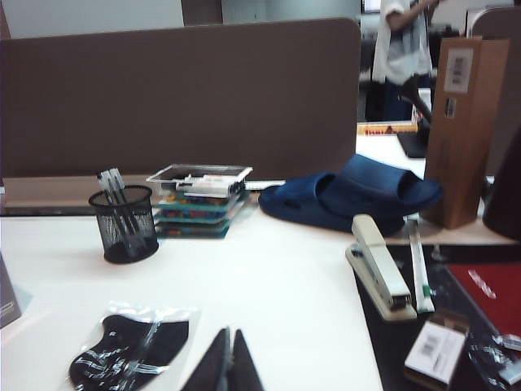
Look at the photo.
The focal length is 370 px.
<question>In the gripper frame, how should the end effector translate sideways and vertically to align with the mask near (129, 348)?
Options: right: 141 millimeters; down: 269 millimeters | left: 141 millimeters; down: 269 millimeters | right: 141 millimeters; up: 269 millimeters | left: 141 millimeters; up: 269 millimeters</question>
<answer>left: 141 millimeters; down: 269 millimeters</answer>
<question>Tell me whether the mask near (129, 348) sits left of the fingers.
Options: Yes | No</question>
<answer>Yes</answer>
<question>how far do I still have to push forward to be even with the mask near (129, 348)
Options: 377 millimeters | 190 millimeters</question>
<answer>190 millimeters</answer>
